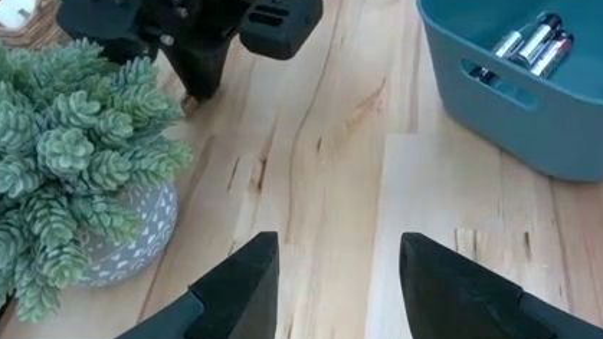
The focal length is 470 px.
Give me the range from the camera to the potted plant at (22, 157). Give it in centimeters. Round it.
It's about 19 centimeters away.
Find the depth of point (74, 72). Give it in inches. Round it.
Roughly 9 inches.
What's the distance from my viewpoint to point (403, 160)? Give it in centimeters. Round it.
Depth: 30 centimeters.
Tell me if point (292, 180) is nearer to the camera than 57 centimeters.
Yes
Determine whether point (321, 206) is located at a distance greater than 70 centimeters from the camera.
No
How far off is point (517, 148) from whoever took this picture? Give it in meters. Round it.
Looks like 0.26 meters.
